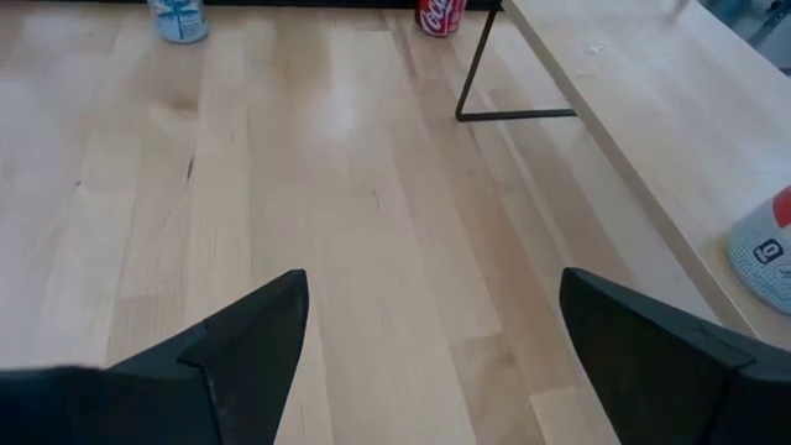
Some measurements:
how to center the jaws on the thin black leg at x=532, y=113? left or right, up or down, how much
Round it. right by 0.15 m / up by 0.01 m
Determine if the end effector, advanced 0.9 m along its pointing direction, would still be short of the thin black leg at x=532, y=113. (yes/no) no
